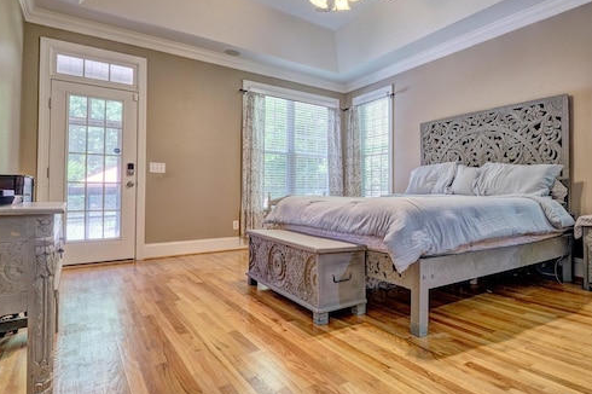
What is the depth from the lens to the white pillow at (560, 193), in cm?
321.1
